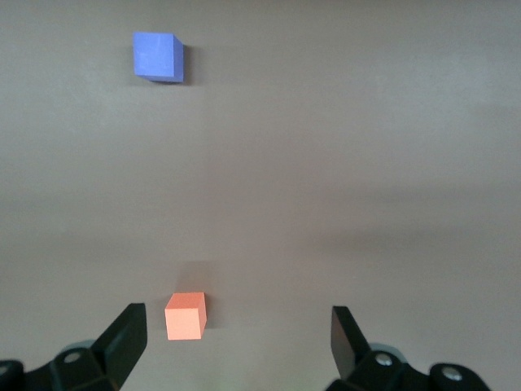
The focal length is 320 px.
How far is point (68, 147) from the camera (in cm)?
55.0
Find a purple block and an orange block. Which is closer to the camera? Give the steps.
Purple block: at (157, 57), depth ≈ 46.6 cm
Orange block: at (185, 315), depth ≈ 56.2 cm
Comparison: 46.6 < 56.2
Closer to the camera: purple block
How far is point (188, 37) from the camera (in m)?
0.514
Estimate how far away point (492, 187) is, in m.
0.573
